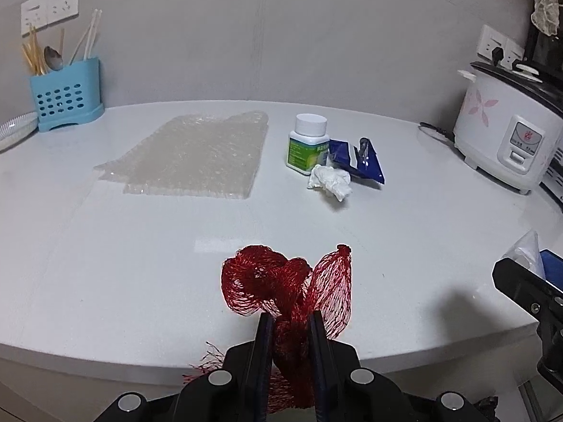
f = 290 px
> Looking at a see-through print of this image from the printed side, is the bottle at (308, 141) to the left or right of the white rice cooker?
left
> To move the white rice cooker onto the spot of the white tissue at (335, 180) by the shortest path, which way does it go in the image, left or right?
left
